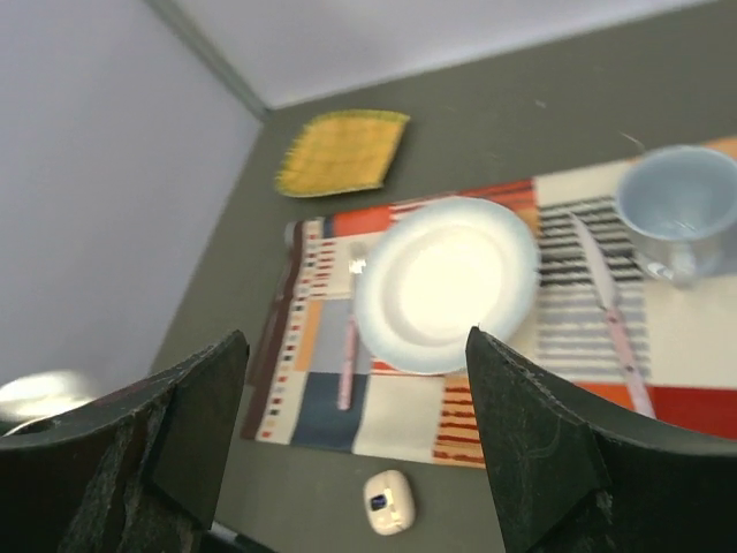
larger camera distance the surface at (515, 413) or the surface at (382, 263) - the surface at (382, 263)
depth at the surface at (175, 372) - 10.5 centimeters
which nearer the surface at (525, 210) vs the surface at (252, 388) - the surface at (525, 210)
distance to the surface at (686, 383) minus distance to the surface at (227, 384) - 23.2 centimeters
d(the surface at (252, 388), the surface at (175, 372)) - 52.0 centimeters
